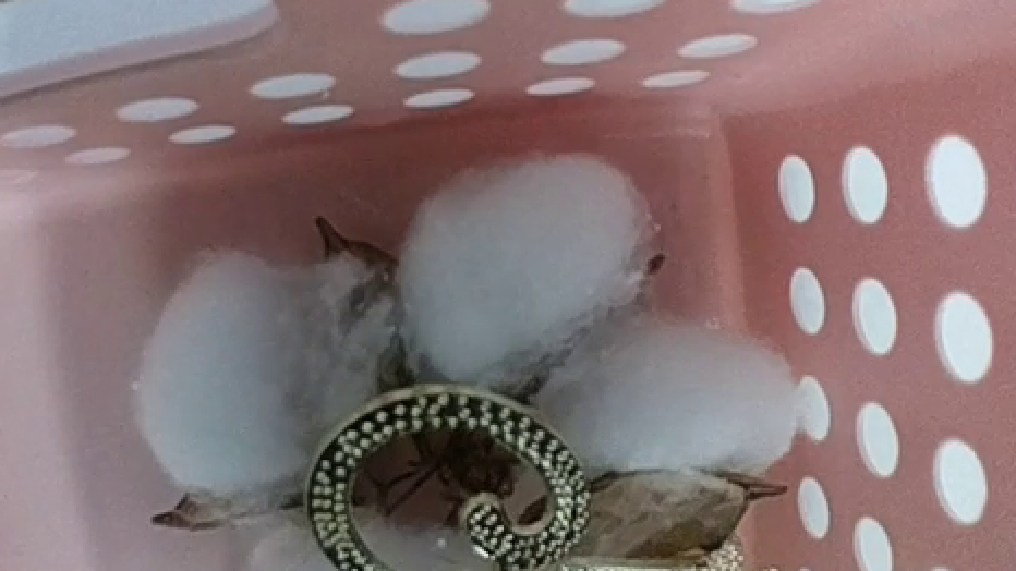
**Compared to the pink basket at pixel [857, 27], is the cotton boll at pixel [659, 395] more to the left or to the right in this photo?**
left

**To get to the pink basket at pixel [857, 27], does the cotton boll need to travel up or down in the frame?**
up

